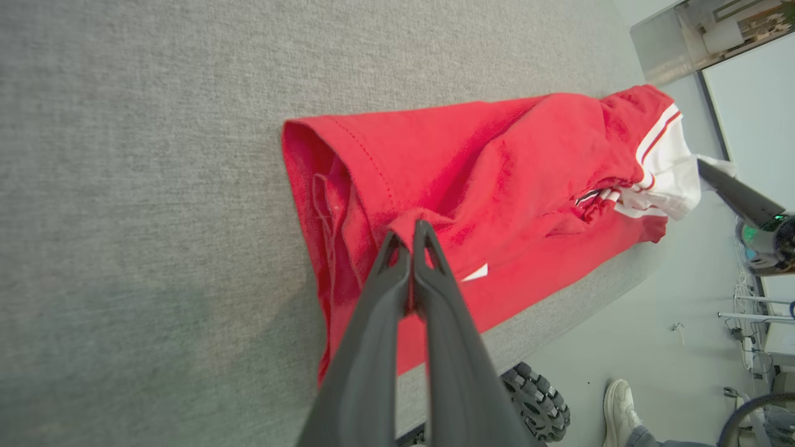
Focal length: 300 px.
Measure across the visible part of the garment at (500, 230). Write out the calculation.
Physical size ≈ 13.9 cm
Edge pixels: (480, 102), (514, 314)
Apparent size = √((514 - 480)² + (314 - 102)²) = 215 px
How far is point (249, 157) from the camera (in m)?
0.121
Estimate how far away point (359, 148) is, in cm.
12.1
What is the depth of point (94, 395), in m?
0.091
